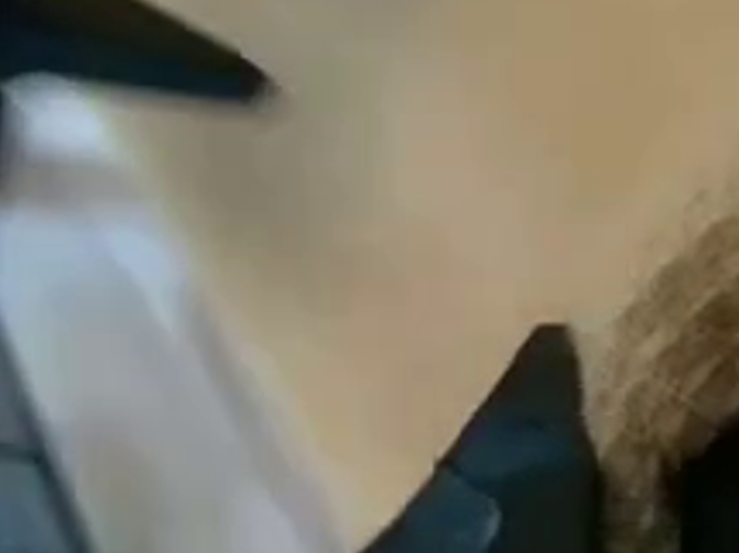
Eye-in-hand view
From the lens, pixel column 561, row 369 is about 3in away.
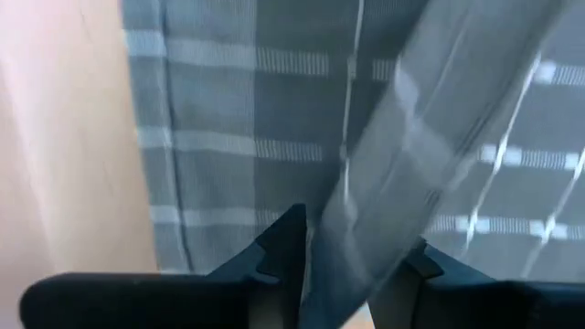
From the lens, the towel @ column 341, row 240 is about 4in away.
